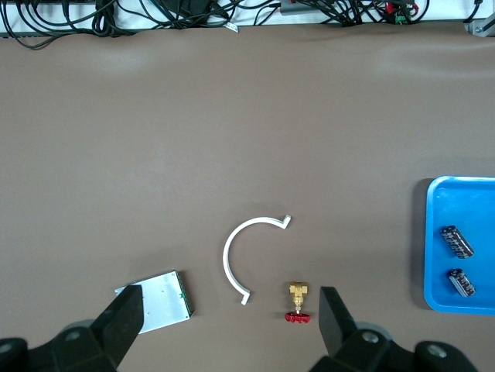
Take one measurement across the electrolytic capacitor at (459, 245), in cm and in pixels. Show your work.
True span ≈ 6.7 cm
Endpoints: (445, 227), (468, 256)
Apparent span = √((468 - 445)² + (256 - 227)²) = 37 px
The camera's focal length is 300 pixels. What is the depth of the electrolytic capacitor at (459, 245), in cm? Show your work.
Distance = focal length · true span / apparent span = 300 · 6.7 / 37 = 54.3 cm
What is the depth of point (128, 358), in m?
0.627
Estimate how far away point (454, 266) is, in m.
0.599
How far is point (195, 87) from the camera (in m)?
0.637
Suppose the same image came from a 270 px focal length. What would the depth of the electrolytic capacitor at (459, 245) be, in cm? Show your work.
Distance = focal length · true span / apparent span = 270 · 6.7 / 37 = 48.9 cm
